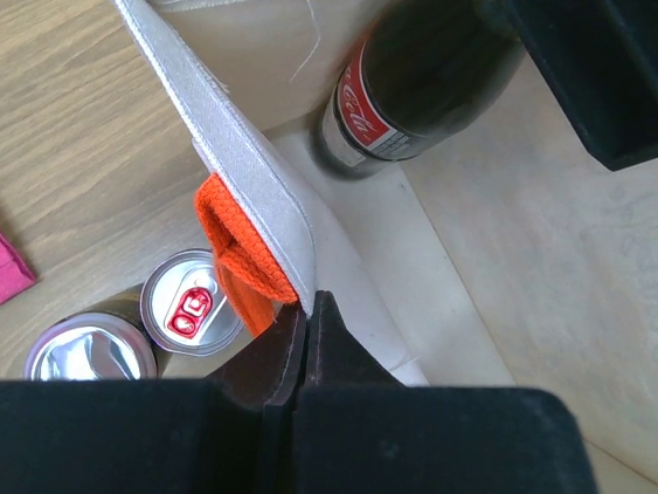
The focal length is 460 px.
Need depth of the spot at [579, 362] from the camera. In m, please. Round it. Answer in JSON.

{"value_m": 0.29}

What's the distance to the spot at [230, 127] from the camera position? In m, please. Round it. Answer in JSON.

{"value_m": 0.13}

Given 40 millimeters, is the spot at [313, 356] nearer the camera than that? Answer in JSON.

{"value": false}

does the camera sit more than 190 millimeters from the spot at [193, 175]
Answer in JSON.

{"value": true}

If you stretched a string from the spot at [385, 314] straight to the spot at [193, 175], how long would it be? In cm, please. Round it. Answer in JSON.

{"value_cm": 18}

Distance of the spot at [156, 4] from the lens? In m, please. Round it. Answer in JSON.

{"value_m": 0.12}

